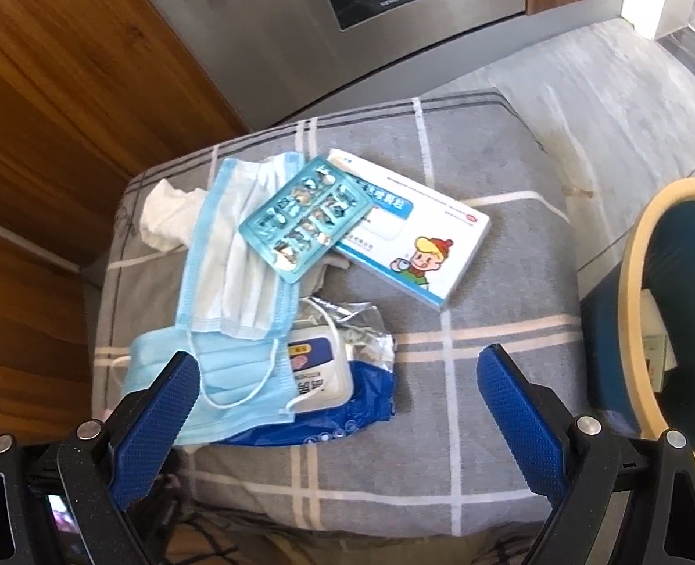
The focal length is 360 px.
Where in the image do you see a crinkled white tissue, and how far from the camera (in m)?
[165,213], 0.326 m

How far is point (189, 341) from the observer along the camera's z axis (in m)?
0.249

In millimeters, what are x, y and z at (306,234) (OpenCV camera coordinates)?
(-32, -38, 281)

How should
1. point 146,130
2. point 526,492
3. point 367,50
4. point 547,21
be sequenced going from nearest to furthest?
point 526,492
point 146,130
point 367,50
point 547,21

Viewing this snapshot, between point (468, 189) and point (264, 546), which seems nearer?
point (468, 189)

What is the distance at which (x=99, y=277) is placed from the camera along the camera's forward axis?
66.7 centimetres

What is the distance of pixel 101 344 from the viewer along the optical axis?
1.214 ft

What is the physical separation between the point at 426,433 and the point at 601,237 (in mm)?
443

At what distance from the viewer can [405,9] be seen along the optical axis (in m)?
0.437

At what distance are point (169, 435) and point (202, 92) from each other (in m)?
0.502

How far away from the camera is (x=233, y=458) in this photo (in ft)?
0.944

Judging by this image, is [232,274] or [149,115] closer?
[232,274]

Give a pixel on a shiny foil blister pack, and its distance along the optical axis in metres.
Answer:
(304, 219), 0.282 metres

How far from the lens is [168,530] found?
0.206m

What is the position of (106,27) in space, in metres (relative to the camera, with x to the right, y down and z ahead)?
(-0.297, -0.306, 0.277)

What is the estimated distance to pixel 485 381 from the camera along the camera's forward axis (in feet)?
0.350

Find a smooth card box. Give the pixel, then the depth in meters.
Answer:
[422, 242], 0.272 meters

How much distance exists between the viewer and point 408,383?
270 millimetres

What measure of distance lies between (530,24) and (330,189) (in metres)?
0.662

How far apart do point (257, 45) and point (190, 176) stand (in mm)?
212
